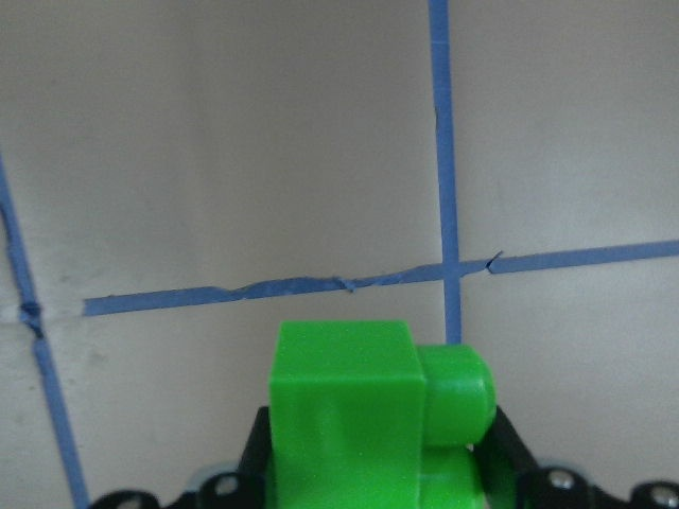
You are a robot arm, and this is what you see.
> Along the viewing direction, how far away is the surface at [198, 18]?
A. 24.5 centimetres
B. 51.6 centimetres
A
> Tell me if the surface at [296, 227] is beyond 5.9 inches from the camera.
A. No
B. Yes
B
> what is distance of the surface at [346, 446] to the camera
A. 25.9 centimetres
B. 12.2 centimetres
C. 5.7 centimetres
B
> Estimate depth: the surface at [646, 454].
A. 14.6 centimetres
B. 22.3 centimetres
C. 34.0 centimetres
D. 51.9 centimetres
C
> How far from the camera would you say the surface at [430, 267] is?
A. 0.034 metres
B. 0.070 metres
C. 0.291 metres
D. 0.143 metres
C
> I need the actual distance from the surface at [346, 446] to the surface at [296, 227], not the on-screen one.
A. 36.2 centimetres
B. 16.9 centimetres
B
